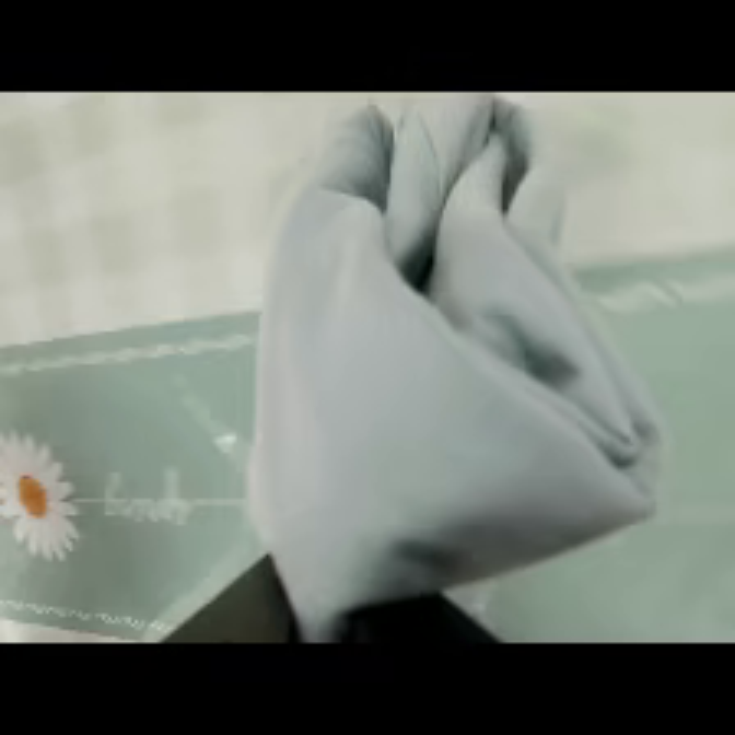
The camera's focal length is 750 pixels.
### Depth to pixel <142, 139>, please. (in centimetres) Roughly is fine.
48

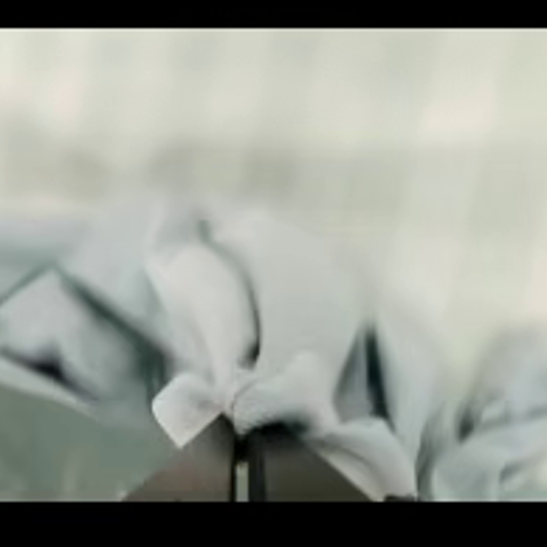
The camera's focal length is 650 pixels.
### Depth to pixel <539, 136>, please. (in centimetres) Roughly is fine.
36

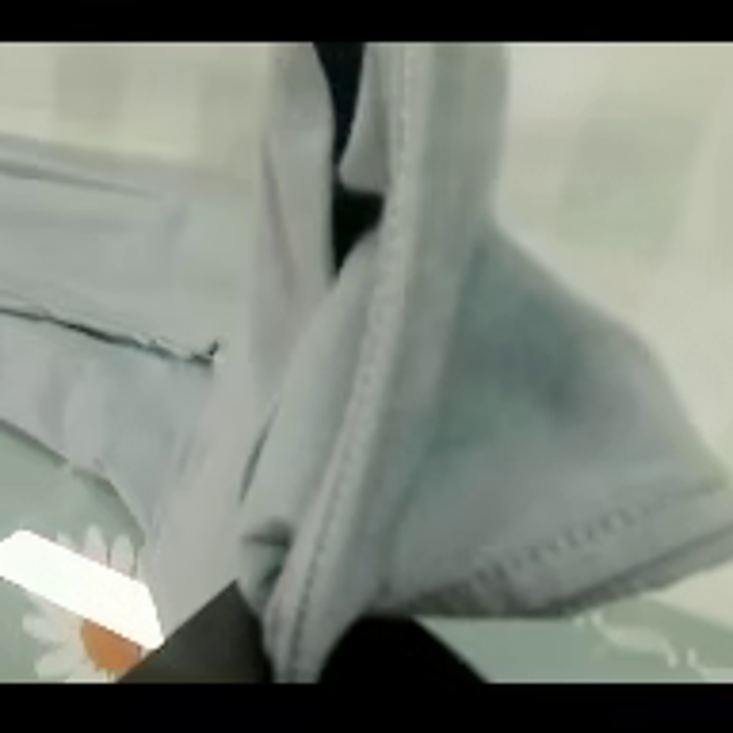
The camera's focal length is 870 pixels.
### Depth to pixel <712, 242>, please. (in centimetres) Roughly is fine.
31

